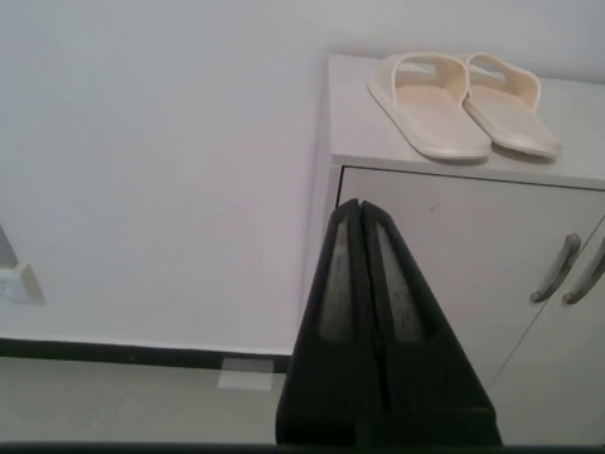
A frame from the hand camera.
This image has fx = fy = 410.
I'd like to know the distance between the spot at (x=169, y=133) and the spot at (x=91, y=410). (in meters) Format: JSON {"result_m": 0.699}
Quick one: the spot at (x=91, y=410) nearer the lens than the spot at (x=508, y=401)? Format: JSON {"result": false}
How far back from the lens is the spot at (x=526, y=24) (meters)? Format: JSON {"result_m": 0.588}
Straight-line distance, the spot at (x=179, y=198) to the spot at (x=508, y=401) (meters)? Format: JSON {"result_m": 0.652}
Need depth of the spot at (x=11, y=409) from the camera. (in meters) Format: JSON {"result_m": 0.959}
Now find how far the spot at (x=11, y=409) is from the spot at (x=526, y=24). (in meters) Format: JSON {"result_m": 1.269}
